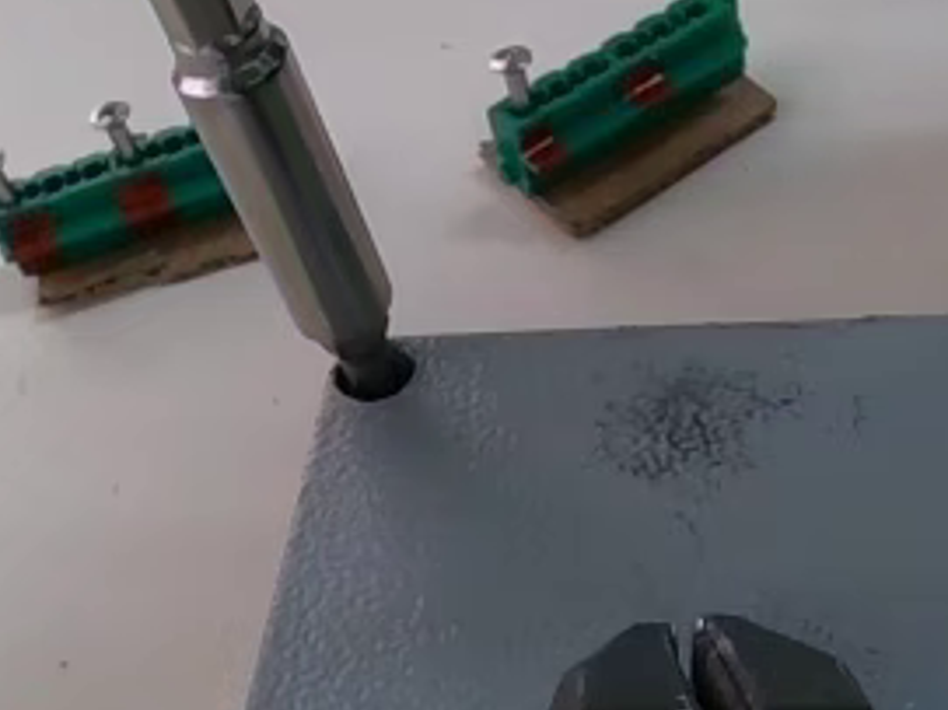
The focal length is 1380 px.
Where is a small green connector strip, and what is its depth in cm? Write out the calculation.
Position in the image: (627, 89)
Edge pixels: (499, 163), (737, 17)
Span in pixels = √((737 - 499)² + (163 - 17)²) = 279 px
Physical span ≈ 4.7 cm
Depth = focal length · physical span / span in pixels = 1380 · 4.7 / 279 = 23.2 cm
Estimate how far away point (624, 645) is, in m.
0.10
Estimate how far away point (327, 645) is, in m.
0.11
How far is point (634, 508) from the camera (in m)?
0.12
